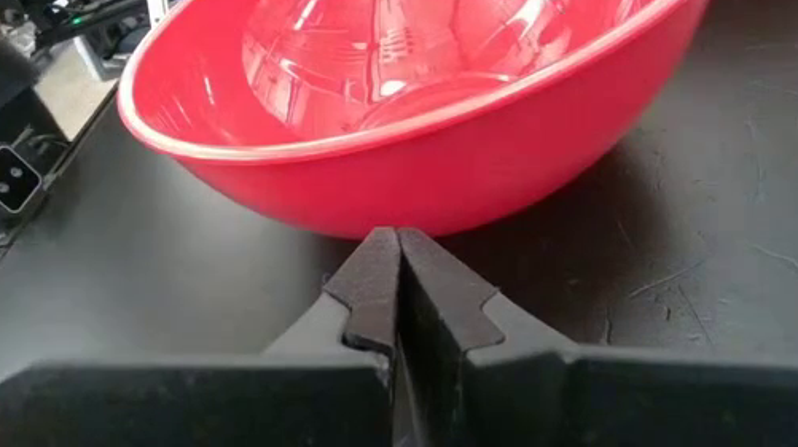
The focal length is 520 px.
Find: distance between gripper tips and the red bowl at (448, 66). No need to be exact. 0.22 meters
